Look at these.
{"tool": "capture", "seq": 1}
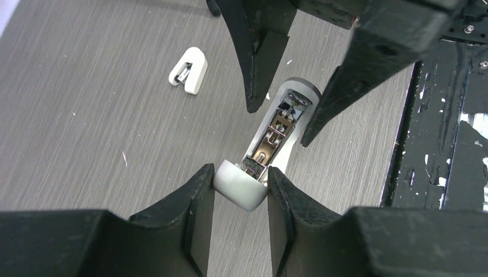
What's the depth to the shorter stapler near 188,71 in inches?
14.9 inches

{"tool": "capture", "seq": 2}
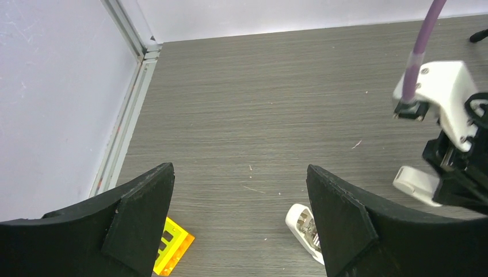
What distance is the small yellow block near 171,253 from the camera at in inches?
13.3 inches

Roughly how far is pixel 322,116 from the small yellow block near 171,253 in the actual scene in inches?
13.4 inches

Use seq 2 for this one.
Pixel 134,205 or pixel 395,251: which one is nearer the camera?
pixel 395,251

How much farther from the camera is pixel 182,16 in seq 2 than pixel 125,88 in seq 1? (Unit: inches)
7.9 inches

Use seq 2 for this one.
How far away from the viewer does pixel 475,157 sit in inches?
8.4 inches

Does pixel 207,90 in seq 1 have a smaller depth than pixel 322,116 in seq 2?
yes

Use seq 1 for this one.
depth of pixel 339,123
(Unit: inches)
14.1 inches

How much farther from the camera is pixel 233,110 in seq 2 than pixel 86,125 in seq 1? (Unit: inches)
3.7 inches

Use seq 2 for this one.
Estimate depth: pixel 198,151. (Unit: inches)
18.0 inches

